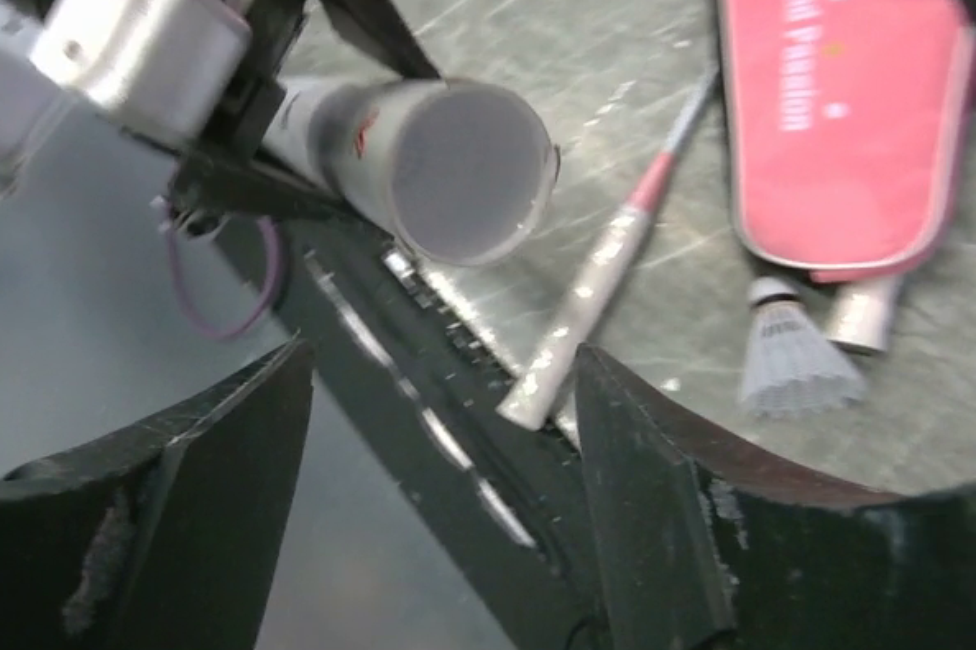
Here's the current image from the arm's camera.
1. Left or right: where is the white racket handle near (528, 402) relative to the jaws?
Right
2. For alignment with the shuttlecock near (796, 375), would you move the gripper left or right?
Right
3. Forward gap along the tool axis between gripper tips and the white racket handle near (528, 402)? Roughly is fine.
13 cm
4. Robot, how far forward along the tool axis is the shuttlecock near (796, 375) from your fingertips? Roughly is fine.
10 cm
